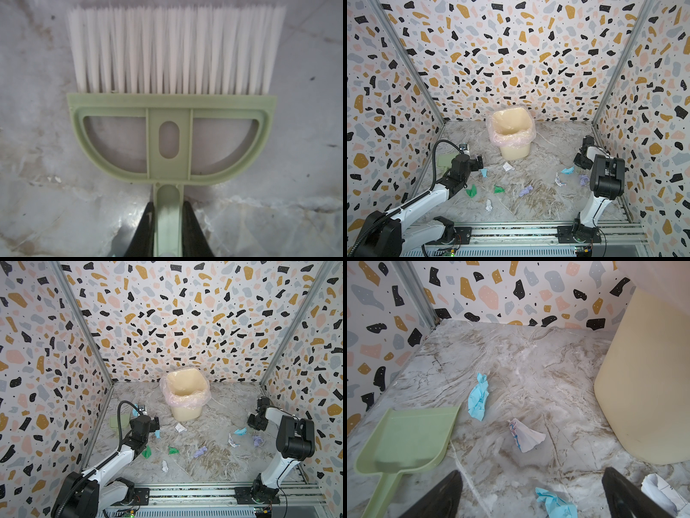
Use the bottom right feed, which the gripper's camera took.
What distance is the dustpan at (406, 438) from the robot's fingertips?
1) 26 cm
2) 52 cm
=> 1
